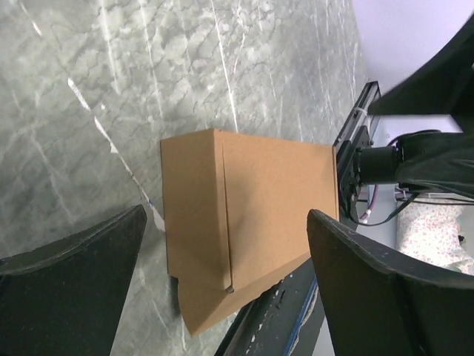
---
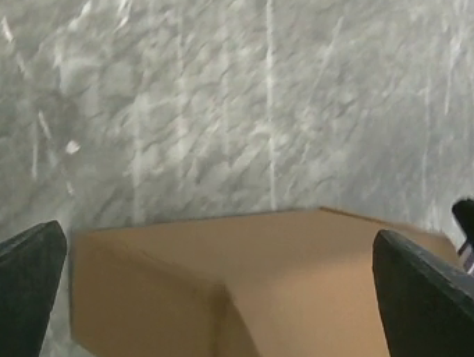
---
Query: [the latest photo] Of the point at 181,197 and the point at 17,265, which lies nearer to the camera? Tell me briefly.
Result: The point at 17,265, I think.
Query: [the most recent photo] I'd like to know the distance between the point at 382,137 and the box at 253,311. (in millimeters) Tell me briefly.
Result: Looks like 308mm.
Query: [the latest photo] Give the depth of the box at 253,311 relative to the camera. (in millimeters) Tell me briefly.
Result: Somewhere near 178mm.
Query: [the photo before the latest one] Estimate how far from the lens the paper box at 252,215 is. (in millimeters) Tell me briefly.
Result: Looks like 181mm.
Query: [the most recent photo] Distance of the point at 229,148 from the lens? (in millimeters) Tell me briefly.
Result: Around 322mm.
